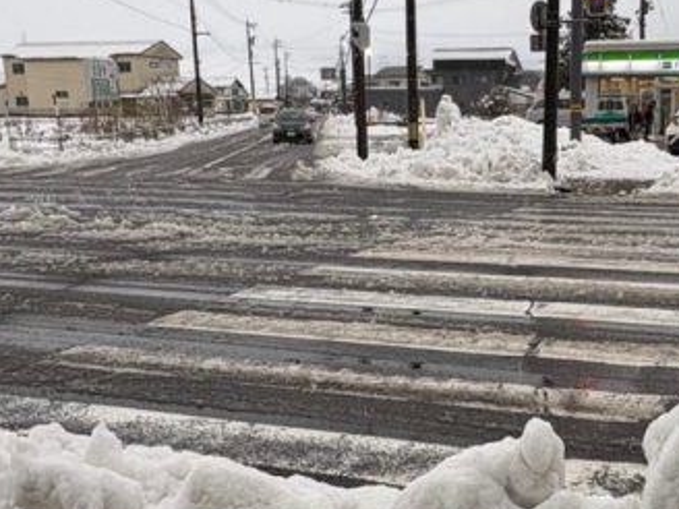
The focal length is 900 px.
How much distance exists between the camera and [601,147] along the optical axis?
2261cm

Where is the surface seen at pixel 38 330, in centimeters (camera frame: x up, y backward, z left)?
(-66, -832, 246)

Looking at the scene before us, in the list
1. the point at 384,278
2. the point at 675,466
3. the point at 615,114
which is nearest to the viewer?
the point at 675,466

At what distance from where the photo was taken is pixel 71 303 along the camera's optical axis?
9282 mm

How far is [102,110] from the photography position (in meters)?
74.0

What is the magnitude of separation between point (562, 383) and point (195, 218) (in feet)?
33.7

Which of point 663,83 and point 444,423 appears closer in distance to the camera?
point 444,423

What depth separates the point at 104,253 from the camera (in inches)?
477

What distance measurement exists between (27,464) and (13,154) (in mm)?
32587

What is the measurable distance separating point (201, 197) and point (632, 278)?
11.1m

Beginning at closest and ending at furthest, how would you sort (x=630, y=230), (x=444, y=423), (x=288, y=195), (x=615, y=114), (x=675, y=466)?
(x=675, y=466), (x=444, y=423), (x=630, y=230), (x=288, y=195), (x=615, y=114)

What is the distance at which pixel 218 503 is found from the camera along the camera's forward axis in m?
3.33

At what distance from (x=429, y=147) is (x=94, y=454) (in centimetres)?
2101

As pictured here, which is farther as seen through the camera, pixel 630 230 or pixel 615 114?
pixel 615 114

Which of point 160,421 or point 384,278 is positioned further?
point 384,278

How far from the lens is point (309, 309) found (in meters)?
8.45

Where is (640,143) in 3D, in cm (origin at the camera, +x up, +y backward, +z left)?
(306, -2367, -818)

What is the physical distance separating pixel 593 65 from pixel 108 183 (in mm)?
21344

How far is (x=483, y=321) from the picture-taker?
7555mm

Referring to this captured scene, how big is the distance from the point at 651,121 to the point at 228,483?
35566 millimetres

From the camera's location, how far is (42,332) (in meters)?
8.24

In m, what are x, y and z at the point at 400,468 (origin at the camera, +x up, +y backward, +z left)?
(-1.11, -4.67, -0.32)

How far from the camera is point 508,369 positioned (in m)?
6.22
